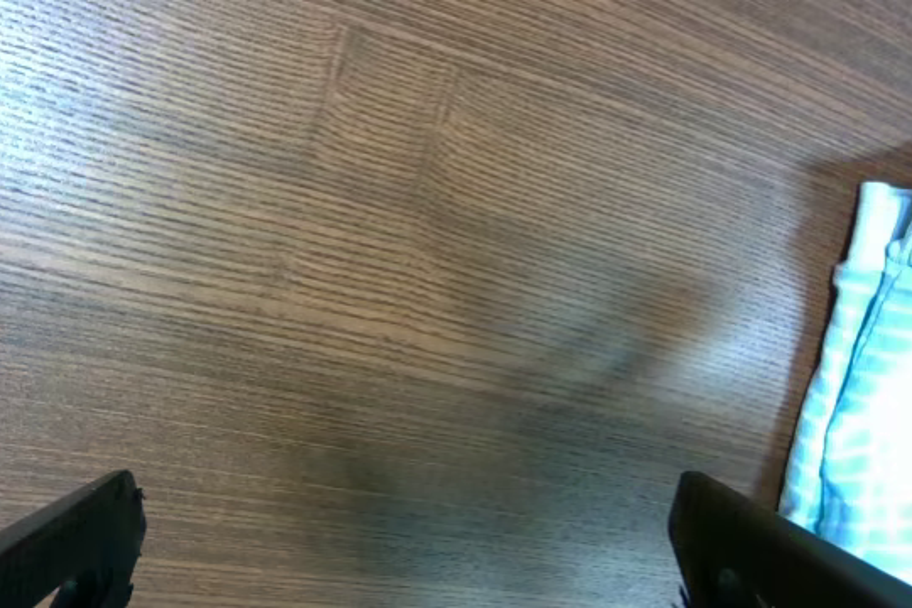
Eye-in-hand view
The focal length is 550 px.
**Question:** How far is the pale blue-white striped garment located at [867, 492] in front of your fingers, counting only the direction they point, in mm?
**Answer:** 112 mm

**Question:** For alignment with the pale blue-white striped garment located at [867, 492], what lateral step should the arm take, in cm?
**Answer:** right 21 cm

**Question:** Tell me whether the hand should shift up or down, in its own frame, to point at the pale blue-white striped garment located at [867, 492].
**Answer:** down

